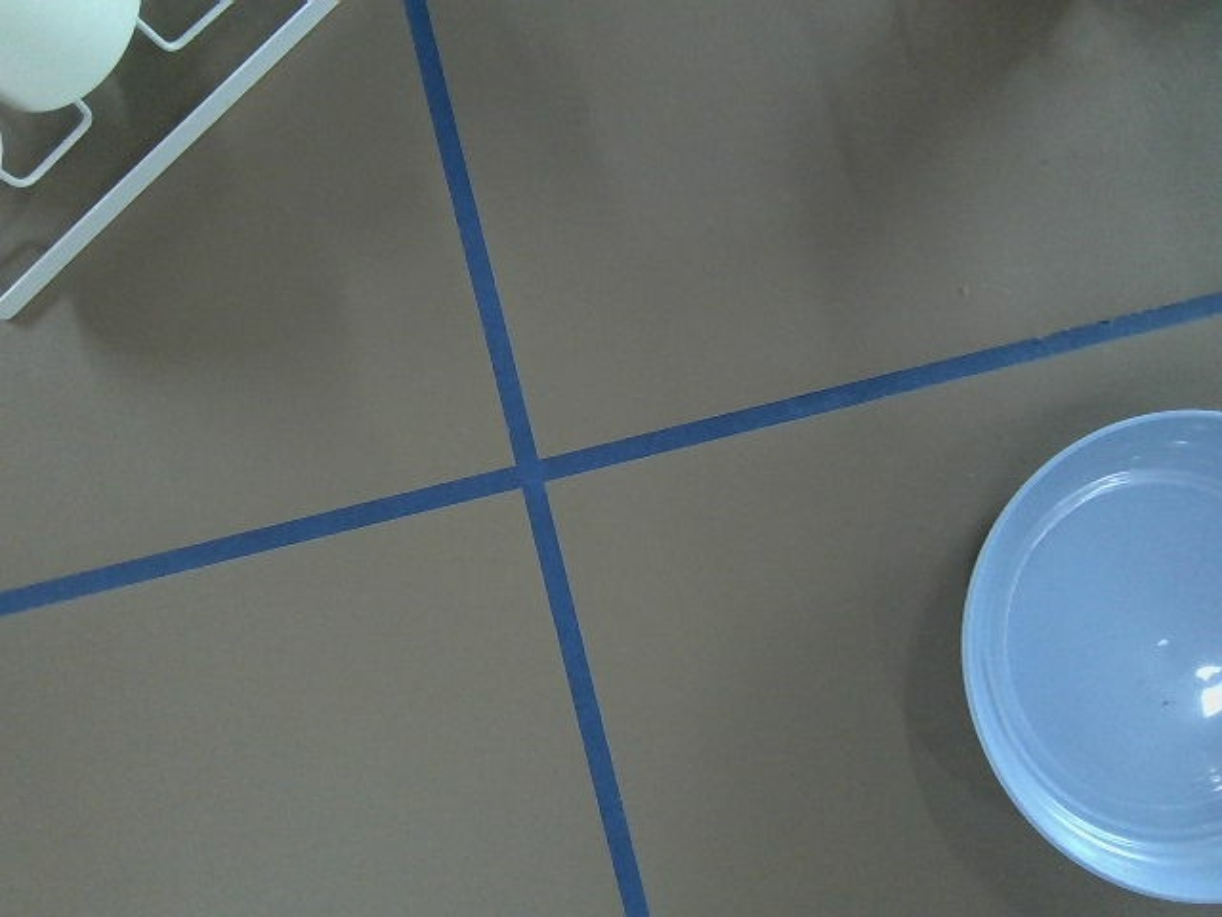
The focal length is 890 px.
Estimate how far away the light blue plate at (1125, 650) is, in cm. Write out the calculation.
True size ≈ 18.2 cm
Edges: (1091, 434), (1091, 872)
Size in pixels = 872 - 434 = 438 px
Distance = focal length × true size / size in pixels = 890 × 18.2 / 438 = 37.0 cm
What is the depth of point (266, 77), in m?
0.39
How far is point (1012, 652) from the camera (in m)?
0.38
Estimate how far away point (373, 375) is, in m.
0.39
